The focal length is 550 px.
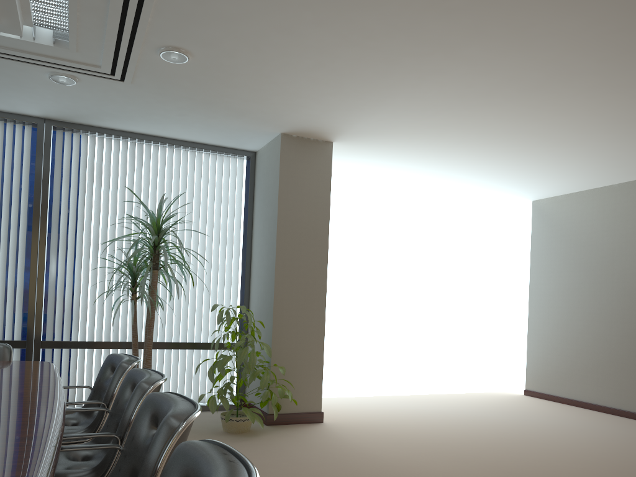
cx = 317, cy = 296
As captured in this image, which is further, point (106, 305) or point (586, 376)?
point (586, 376)

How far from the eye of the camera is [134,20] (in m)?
3.50

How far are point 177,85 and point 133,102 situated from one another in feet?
2.21

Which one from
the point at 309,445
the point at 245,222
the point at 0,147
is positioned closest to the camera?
the point at 309,445

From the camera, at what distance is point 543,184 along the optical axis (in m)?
7.45

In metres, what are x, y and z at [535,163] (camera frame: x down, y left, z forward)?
(-1.57, -2.55, 6.43)

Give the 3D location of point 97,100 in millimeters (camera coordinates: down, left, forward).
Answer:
(-1787, 2008, 4981)

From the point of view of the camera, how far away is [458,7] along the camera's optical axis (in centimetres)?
320

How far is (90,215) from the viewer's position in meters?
5.83

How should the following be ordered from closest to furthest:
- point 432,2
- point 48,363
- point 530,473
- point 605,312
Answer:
point 432,2, point 48,363, point 530,473, point 605,312

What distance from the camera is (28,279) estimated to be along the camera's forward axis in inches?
222

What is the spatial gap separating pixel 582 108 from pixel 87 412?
4.63m

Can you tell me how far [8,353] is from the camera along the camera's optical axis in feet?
14.2

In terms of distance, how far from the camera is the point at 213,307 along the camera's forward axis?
5.33m

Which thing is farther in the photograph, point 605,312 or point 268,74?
point 605,312

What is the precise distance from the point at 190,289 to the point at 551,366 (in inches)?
211

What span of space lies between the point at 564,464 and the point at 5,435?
14.1 ft

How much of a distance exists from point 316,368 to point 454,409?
7.29ft

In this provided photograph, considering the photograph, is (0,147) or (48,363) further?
(0,147)

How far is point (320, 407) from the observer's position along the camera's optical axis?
5900 mm

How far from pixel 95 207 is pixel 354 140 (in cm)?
287

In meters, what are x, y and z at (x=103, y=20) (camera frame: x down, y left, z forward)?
(-1.78, 1.39, 3.54)

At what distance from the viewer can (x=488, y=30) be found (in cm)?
345
